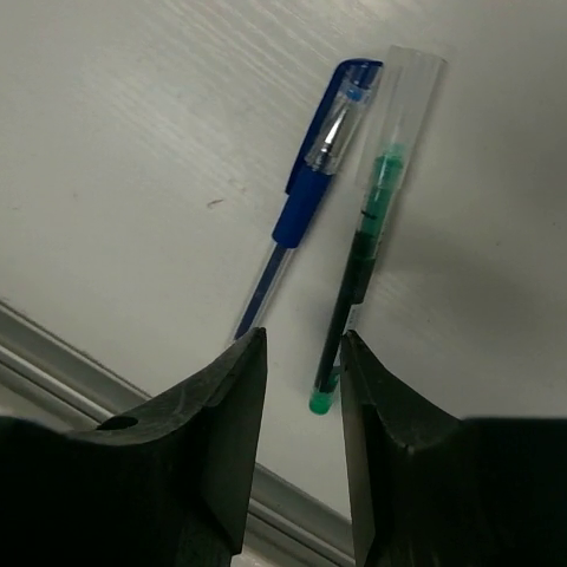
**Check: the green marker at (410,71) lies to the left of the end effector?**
nope

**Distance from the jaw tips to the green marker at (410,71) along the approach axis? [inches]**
Around 2.0 inches forward.

